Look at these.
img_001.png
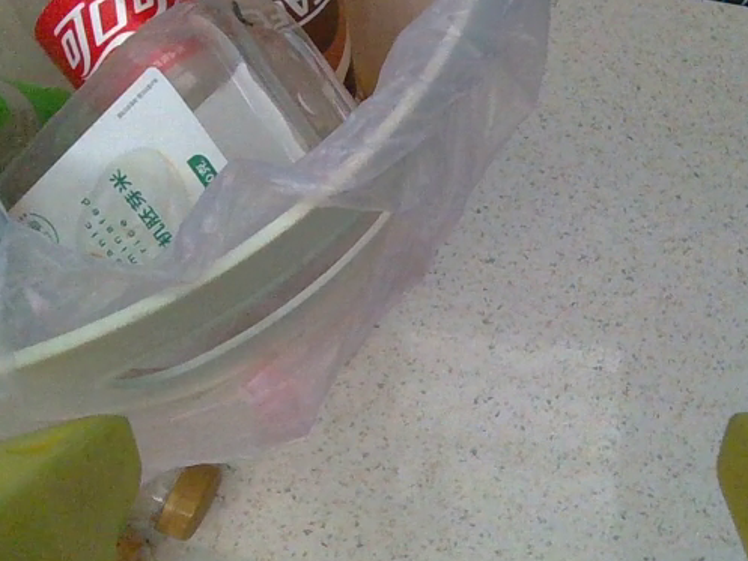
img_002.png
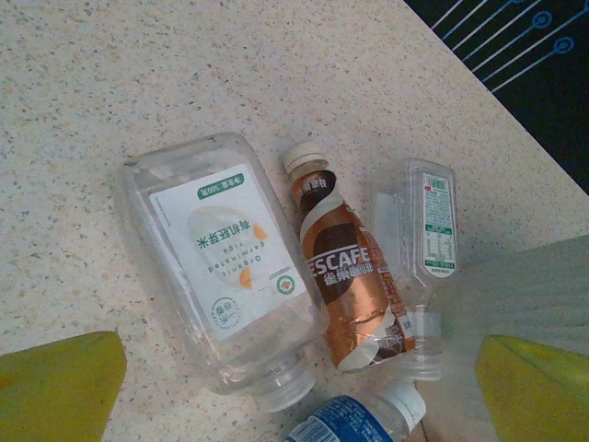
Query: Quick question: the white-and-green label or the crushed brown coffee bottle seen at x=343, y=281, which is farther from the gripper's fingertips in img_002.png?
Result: crushed brown coffee bottle
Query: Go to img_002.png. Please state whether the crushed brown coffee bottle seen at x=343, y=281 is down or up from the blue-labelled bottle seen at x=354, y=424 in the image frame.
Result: up
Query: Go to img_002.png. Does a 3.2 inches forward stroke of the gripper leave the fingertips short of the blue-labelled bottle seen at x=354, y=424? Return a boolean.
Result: false
